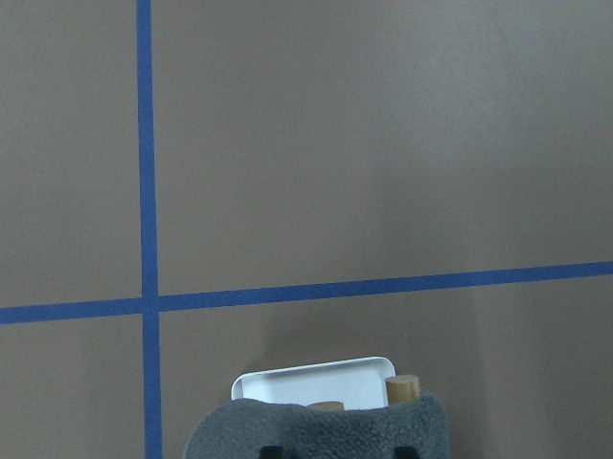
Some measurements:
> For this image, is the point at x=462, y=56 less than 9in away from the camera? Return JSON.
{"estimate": false}
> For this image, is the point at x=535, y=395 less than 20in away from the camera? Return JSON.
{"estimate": true}
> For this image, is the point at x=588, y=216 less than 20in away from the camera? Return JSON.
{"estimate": true}
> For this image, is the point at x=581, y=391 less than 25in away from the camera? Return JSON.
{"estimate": true}
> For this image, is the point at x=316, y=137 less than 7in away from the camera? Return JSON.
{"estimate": false}
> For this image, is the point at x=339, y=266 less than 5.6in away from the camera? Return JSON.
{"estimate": false}
